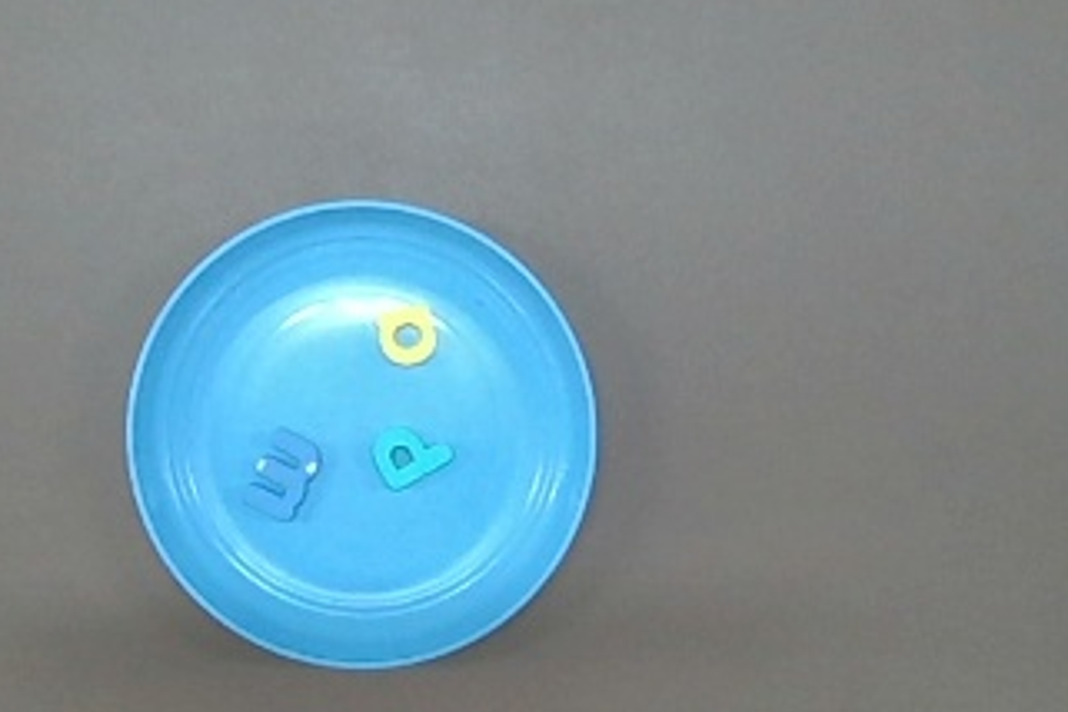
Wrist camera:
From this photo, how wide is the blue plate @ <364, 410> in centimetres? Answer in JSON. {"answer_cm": 19.4}
